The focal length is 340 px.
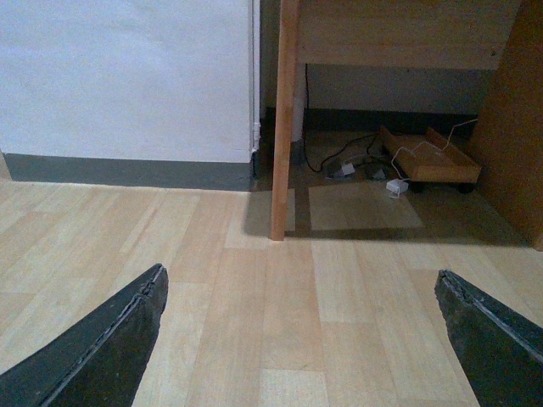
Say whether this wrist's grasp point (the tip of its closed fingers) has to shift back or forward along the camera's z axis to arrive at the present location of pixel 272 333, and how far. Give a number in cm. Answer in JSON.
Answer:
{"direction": "forward", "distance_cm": 61.6}

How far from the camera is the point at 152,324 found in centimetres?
9.0

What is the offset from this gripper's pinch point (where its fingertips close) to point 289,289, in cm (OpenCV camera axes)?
(3.7, 17.7, 72.5)

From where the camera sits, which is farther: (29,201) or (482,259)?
(29,201)

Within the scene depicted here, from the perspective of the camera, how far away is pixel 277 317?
0.755 metres

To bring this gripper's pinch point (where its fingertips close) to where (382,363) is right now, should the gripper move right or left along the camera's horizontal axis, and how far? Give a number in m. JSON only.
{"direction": "right", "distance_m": 0.208}

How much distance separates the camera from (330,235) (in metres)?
1.009

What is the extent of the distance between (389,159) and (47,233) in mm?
1298

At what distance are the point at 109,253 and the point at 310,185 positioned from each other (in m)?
0.714

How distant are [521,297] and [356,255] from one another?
1.303 ft

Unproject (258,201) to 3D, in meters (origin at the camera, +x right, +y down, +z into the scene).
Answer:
(-0.043, -0.023, 1.159)

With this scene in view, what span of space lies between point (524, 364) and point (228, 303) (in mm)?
757

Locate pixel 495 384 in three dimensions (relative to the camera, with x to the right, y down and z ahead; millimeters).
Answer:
(52, 41, 78)

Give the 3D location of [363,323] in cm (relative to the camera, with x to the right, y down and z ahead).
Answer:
(20.2, 25.2, 73.8)

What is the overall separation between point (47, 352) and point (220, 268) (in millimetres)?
837

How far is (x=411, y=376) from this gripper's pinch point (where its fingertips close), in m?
0.662

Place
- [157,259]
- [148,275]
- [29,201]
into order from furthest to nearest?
1. [29,201]
2. [157,259]
3. [148,275]

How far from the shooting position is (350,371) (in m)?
0.640

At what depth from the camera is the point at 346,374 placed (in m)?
0.637

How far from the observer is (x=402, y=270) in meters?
0.884

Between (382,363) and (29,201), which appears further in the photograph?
(29,201)

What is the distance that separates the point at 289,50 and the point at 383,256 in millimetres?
583

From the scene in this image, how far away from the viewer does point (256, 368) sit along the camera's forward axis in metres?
0.648

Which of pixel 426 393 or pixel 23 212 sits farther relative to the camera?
pixel 23 212

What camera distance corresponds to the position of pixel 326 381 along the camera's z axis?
0.626 meters

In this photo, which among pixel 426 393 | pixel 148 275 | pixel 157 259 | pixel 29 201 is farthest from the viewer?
pixel 29 201

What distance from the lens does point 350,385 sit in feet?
2.019
